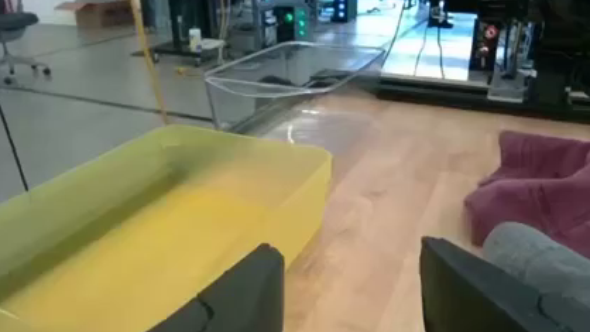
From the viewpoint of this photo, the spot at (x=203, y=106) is 357.8 cm away.
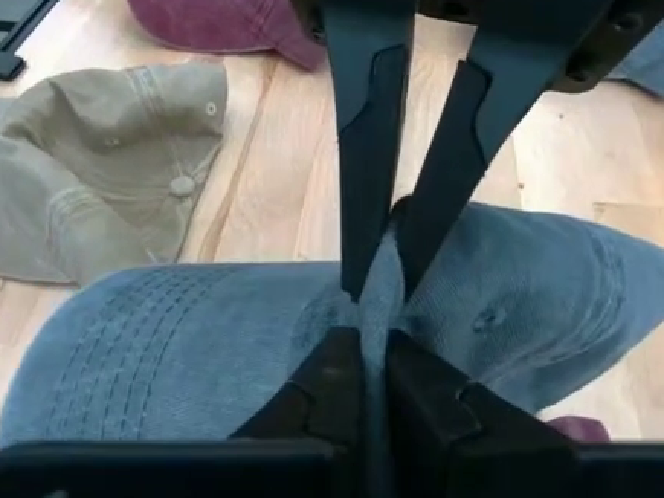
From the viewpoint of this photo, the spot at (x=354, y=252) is 10.1 cm away.
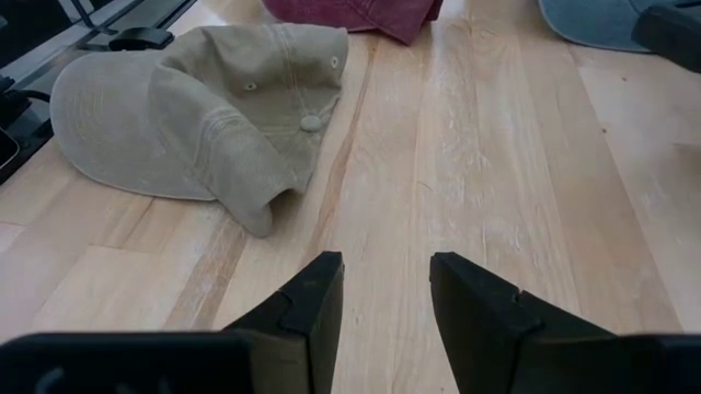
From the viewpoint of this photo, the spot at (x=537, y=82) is 31.1 cm away.
